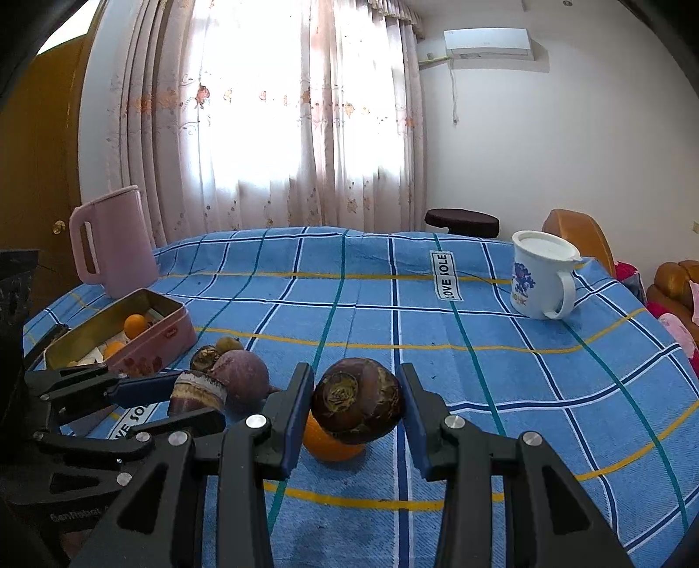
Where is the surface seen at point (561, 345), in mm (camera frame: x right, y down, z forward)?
(243, 52, 238)

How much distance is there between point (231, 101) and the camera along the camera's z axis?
90.4 centimetres

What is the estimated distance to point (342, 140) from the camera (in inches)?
57.80

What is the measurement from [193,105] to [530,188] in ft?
7.99

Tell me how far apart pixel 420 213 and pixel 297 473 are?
8.118 ft

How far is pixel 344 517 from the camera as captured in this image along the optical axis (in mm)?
118

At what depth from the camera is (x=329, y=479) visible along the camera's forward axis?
0.14 m

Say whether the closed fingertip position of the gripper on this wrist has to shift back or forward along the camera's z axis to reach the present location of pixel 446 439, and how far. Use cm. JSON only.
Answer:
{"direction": "back", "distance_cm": 5.8}

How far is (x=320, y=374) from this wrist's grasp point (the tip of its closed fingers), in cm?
11.0

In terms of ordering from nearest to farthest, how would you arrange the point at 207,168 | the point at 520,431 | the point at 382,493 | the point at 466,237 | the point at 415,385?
the point at 415,385, the point at 382,493, the point at 520,431, the point at 466,237, the point at 207,168

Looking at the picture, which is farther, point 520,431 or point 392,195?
point 392,195

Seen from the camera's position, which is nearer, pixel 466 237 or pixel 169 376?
pixel 169 376

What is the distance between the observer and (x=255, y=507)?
0.05 m

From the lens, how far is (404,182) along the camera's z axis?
205.9 centimetres

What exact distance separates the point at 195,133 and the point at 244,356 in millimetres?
1188

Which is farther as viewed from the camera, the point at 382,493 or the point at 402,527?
the point at 382,493

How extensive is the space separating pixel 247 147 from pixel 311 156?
370 mm

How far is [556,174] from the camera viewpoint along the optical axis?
156.3 centimetres

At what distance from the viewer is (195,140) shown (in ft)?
2.84

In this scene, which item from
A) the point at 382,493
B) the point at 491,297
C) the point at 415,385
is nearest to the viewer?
the point at 415,385

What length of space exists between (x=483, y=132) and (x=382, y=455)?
8.446ft

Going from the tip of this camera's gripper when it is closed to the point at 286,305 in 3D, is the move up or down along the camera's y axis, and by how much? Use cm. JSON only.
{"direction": "up", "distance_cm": 3.1}

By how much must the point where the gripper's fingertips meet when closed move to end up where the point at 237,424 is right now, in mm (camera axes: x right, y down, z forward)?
(-38, 4, -55)

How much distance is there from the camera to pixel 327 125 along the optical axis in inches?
52.91

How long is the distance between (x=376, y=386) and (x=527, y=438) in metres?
0.06

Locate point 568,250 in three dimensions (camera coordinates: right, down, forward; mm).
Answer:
(280, -65, 260)

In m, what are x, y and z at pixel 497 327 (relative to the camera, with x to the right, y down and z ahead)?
(0.171, 0.032, 0.283)
